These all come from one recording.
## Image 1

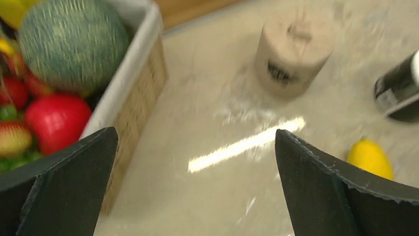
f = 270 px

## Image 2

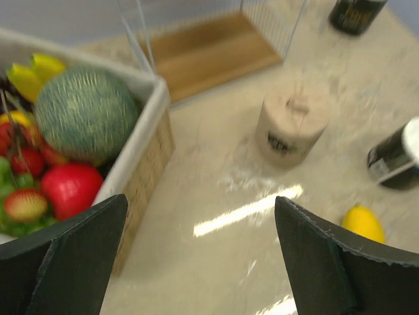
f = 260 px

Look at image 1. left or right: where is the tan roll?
Right.
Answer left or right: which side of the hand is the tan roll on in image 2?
Right.
